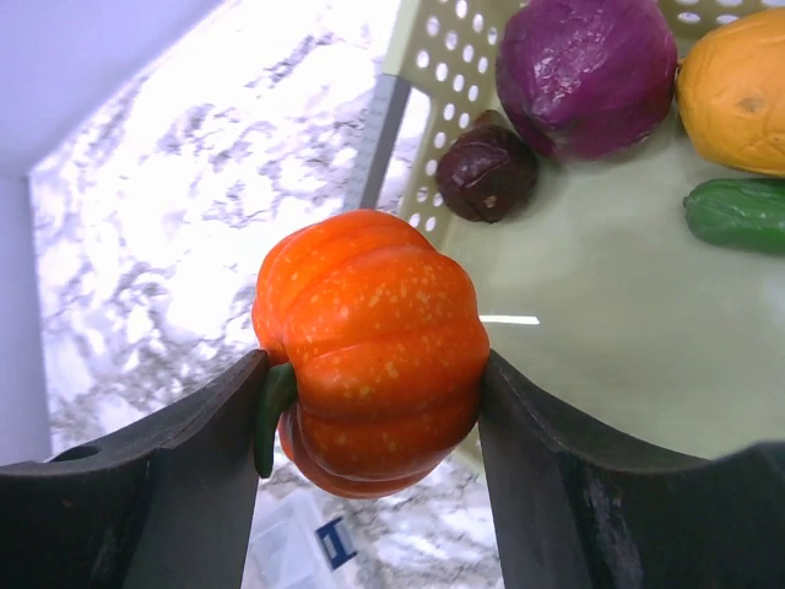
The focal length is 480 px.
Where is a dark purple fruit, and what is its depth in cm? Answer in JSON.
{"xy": [488, 171], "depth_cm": 23.0}
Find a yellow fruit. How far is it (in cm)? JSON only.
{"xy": [731, 76], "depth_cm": 16.2}
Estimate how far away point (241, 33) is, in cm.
40.5
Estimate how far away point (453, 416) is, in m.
0.120
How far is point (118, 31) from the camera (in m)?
0.446
